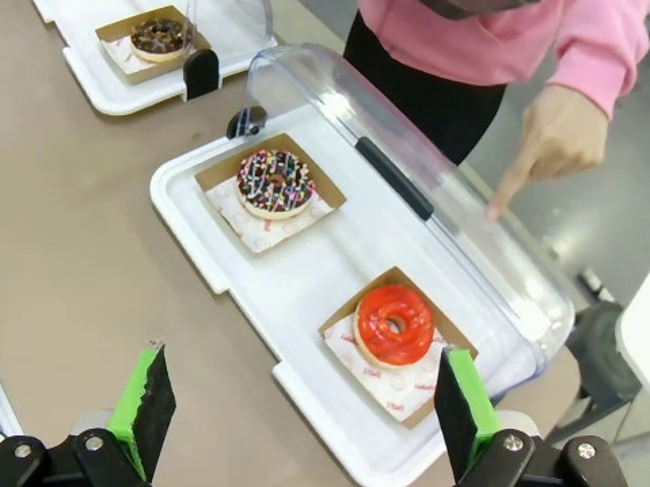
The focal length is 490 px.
Q1. How wide is the sprinkled donut seen at (273, 181) where the fingers would close on it?
A1. Approx. 0.093 m.

Q2. Do you think the cardboard box seen at (120, 30) or the cardboard tray seen at (394, 276) is closer to the camera?
A2. The cardboard tray.

